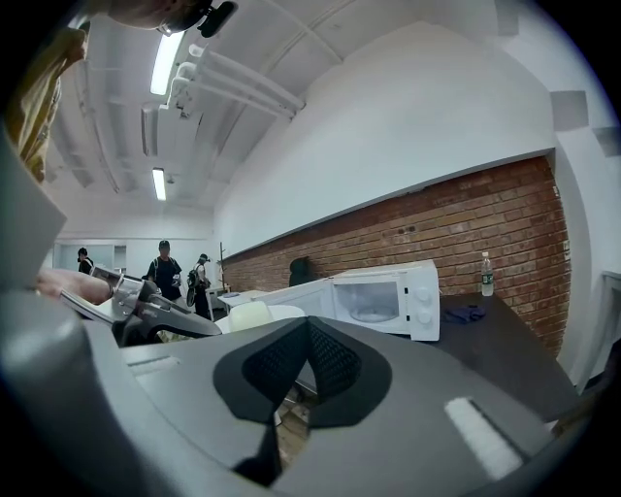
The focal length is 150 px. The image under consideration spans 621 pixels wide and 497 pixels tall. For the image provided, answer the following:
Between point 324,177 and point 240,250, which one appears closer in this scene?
point 324,177

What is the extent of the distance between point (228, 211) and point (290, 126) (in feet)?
7.72

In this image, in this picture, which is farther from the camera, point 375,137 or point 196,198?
point 196,198

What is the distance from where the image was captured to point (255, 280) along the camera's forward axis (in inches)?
93.92

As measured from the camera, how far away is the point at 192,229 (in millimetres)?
3801

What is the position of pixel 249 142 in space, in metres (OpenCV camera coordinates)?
(-1.050, -1.784, 2.106)

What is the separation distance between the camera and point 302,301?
1.839ft

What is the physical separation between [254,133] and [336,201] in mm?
2026

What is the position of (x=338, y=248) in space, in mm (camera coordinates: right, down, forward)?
(234, 18, 1249)

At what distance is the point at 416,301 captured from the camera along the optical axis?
1.363 feet

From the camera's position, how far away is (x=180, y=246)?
354.7 centimetres

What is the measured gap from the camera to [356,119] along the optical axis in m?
0.93

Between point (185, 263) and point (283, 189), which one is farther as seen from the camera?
point (185, 263)

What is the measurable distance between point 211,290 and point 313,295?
3.70 m

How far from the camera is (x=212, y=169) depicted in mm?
2572

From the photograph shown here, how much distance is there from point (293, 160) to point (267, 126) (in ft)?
3.71

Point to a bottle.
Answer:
(487, 274)

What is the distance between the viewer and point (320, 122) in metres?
1.18

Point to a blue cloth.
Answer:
(464, 314)
